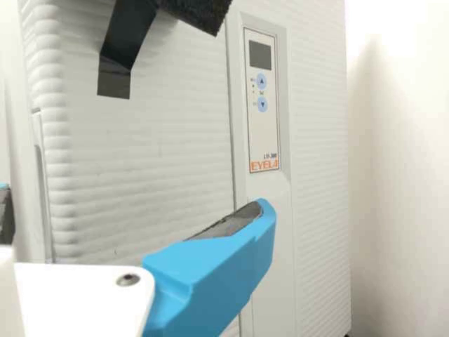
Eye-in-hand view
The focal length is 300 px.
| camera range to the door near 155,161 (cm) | 18.1 |
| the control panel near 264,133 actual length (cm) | 10.4 |
